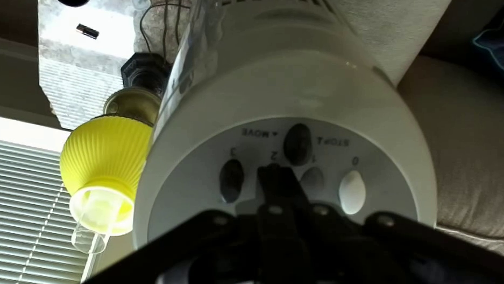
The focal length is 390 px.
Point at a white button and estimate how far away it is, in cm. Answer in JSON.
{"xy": [352, 186], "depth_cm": 17.2}
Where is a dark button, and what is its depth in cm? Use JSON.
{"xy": [233, 171], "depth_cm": 17.2}
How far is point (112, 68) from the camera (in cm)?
95.1
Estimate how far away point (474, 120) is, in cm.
85.8
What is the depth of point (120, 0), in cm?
84.9
